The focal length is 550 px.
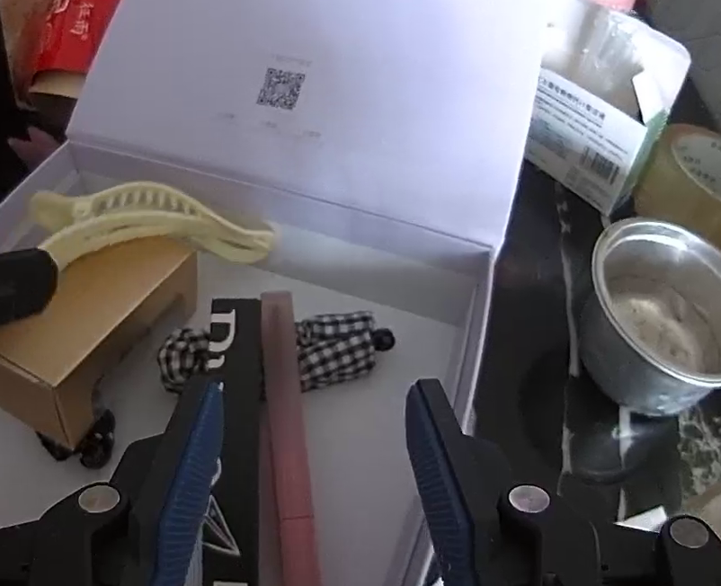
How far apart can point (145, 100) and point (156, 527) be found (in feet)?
0.74

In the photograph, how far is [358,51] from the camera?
232 mm

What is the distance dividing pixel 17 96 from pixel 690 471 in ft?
1.41

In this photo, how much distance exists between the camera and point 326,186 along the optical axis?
0.761 ft

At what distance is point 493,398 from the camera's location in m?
0.25

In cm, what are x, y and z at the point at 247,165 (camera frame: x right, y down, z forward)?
(-5.0, -5.6, 23.7)

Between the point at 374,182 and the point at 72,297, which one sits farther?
the point at 374,182

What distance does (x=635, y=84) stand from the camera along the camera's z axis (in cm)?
27.8

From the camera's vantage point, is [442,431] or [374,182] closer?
[442,431]

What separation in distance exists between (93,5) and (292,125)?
15.0cm

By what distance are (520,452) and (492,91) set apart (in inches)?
6.19

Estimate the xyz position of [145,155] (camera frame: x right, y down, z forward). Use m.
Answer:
(-0.103, -0.065, 0.245)

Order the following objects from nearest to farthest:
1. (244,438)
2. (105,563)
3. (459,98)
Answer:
(105,563)
(244,438)
(459,98)

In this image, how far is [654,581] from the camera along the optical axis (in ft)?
0.22

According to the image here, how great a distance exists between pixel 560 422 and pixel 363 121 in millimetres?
162

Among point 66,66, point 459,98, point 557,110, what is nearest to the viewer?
point 459,98

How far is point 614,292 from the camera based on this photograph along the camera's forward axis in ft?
0.88

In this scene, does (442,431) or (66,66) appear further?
(66,66)

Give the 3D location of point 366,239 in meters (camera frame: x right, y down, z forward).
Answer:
(0.003, -0.023, 0.241)

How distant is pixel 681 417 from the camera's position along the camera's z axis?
24.1cm

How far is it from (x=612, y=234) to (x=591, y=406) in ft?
0.27

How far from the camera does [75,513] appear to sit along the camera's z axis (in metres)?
0.07

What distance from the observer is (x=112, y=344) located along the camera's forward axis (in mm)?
190
